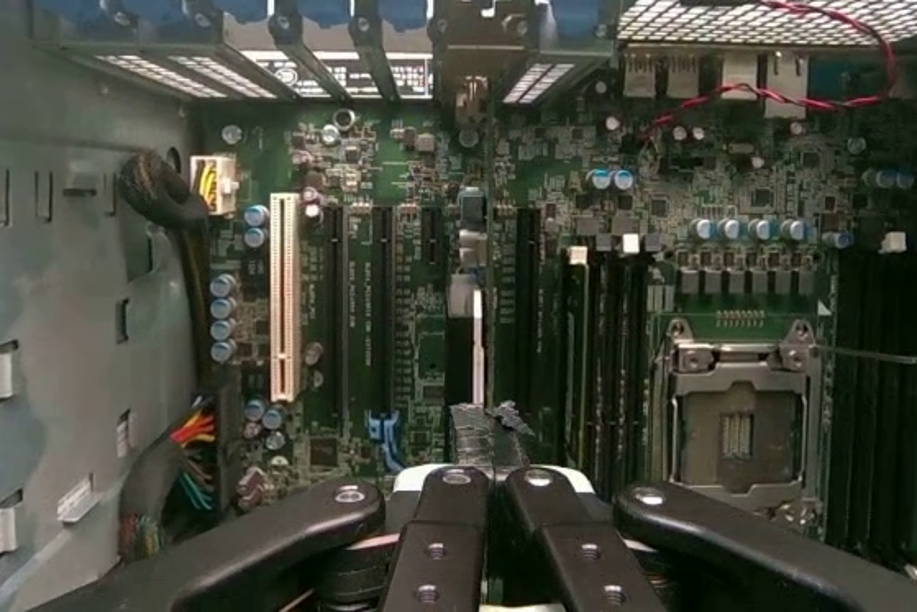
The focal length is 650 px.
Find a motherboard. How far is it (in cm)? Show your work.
Location: (596, 266)
Opposite edges: (212, 271), (845, 302)
Size in the image = √((845 − 212)² + (302 − 271)²) = 634 px
Actual size ≈ 27.7 cm
Depth = focal length × actual size ÷ size in the image = 650 × 27.7 ÷ 634 = 28.4 cm
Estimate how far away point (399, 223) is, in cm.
27.7
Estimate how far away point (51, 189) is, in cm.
17.6
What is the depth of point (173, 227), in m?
0.220
